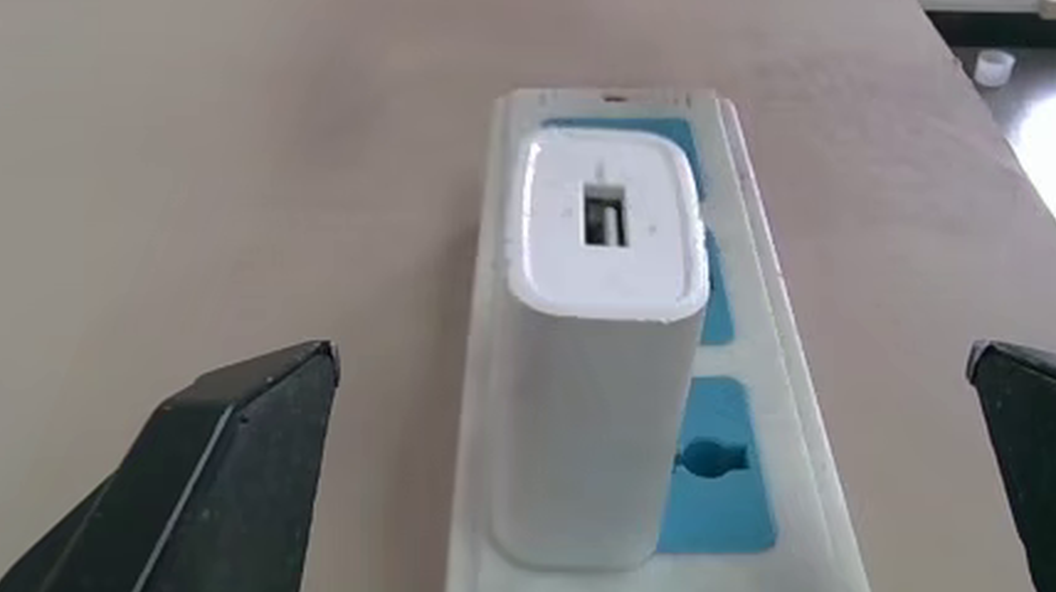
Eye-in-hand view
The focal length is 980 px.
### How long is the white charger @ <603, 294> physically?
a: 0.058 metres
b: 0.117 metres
a: 0.058 metres

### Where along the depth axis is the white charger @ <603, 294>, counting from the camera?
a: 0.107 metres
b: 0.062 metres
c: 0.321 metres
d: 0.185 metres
a: 0.107 metres

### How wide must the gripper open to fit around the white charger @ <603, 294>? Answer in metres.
0.022 metres.

